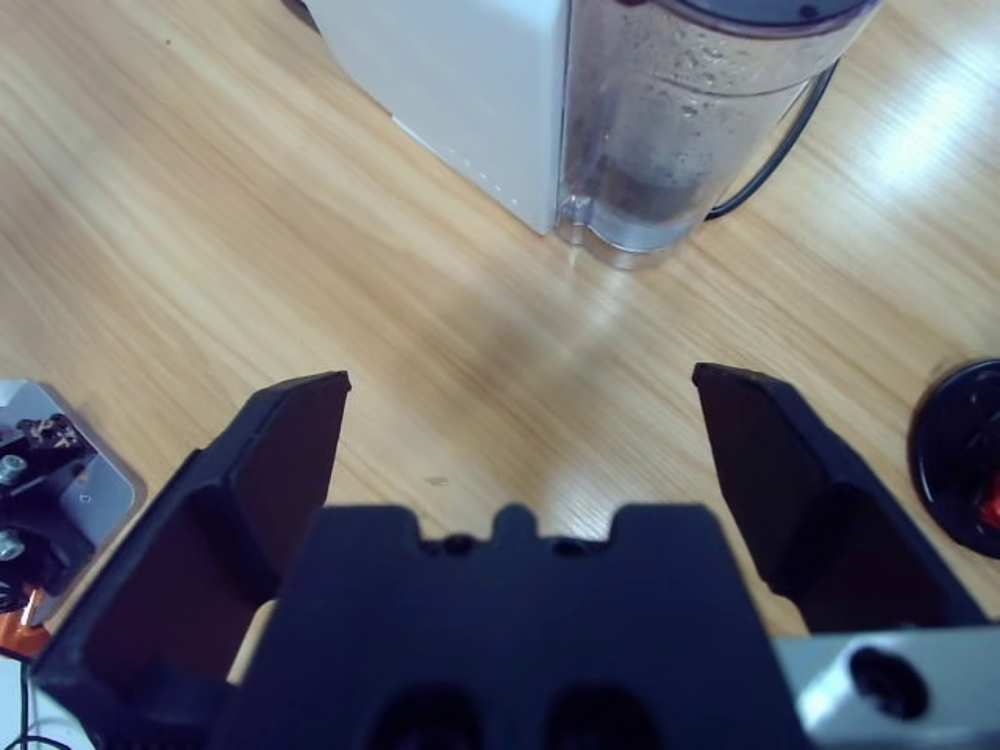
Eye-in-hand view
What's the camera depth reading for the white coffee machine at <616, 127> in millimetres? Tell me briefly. Its depth is about 164 mm.
